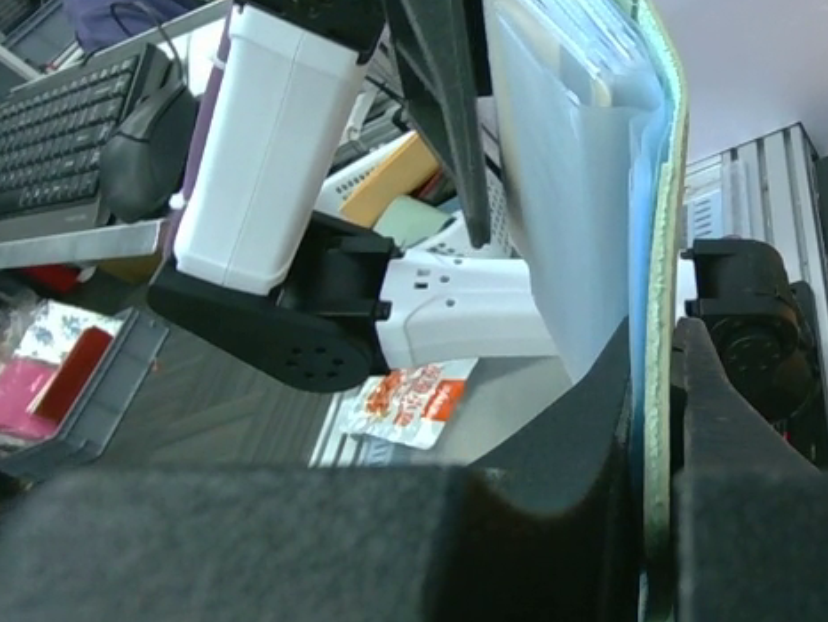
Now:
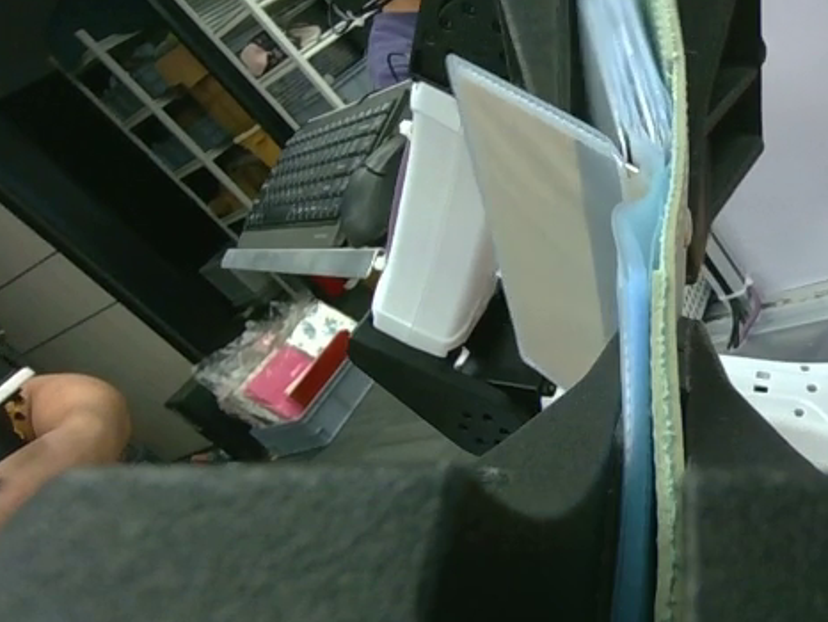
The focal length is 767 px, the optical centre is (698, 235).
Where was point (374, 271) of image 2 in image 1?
[162, 239]
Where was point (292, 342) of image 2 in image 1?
[22, 352]
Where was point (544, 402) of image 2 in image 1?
[382, 342]
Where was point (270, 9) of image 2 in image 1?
out of view
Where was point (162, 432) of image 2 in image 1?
out of view
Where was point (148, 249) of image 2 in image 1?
out of view
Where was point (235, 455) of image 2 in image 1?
out of view
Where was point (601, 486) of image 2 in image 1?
on the gripper
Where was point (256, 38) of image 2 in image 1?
out of view
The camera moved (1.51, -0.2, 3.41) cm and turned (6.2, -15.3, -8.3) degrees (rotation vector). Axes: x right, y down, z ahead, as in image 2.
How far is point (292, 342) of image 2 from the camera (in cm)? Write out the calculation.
Match in image 1: (22, 352)
Lens distortion: too large to triangulate
Depth by eye: about 329.6 cm
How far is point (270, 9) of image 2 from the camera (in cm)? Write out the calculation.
Match in image 1: out of view, so can't triangulate
Depth by eye: about 388.0 cm
